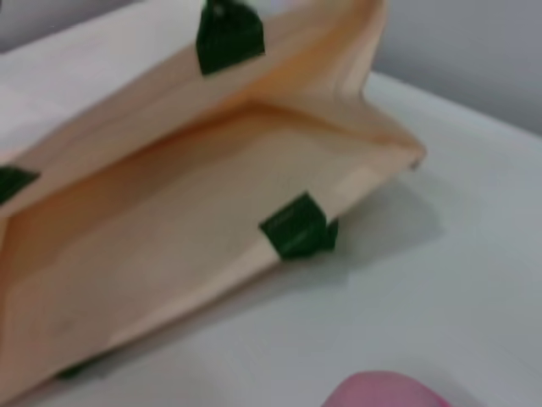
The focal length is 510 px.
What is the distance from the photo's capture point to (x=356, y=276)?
1.109 ft

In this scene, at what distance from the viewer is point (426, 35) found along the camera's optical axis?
50.0 cm

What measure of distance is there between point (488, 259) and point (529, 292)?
1.27 inches

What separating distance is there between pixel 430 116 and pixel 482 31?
0.082m

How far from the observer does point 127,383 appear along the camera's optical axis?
303 millimetres

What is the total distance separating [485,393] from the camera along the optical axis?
27.1cm

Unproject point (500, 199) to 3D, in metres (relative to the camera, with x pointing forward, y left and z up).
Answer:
(0.374, -0.161, 0.004)

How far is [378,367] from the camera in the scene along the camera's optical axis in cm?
28.7

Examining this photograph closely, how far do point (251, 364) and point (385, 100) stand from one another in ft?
0.998

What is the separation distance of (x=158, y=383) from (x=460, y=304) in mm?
185

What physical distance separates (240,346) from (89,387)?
9.2 cm

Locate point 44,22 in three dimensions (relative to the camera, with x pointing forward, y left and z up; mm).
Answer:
(826, 370, 291)

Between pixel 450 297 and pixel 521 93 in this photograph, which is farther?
pixel 521 93

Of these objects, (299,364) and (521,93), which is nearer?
(299,364)

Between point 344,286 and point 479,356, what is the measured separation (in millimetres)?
89

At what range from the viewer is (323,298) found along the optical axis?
328mm

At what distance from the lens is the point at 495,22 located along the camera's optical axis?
1.427 feet

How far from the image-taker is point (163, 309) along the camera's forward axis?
0.317 metres

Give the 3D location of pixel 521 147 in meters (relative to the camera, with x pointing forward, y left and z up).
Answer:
(0.415, -0.196, 0.045)

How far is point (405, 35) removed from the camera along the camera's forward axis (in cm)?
52.0
